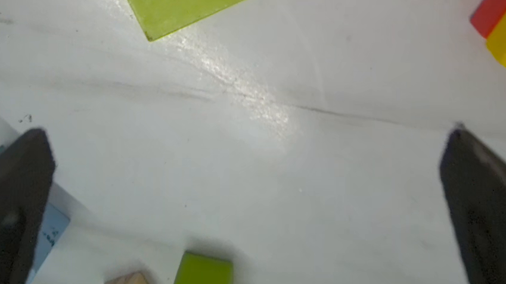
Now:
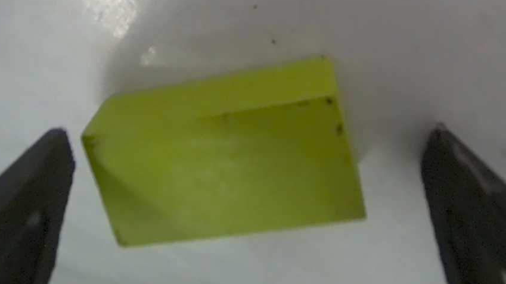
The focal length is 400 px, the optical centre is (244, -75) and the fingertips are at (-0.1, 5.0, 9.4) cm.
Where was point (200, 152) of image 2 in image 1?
out of view
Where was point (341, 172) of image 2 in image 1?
out of view
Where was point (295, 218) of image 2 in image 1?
[227, 1]
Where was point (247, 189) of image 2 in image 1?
out of view
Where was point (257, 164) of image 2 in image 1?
out of view
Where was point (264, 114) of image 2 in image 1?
out of view
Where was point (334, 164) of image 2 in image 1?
out of view
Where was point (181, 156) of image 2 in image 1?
out of view
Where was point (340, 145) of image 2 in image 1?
out of view
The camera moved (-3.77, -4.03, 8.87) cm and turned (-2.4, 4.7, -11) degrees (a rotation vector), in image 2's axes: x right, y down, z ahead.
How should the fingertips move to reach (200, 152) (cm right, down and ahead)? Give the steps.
In image 1: out of view, so can't triangulate
Depth ≈ 8.9 cm
Right of the camera ≈ -1.0 cm
Down from the camera ≈ 4.8 cm
From the fingertips = (right, down, depth) - fingertips = (-1.0, 4.8, 8.9) - (-0.1, 5.0, 9.4) = (-0.9, -0.2, -0.5) cm
Between the fingers? yes
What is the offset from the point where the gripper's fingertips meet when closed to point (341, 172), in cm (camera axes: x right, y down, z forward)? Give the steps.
In image 1: out of view, so can't triangulate
Depth ≈ 8.6 cm
Right of the camera ≈ 2.1 cm
Down from the camera ≈ 5.0 cm
From the fingertips = (right, down, depth) - fingertips = (2.1, 5.0, 8.6) - (-0.1, 5.0, 9.4) = (2.2, 0.0, -0.8) cm
Between the fingers? maybe
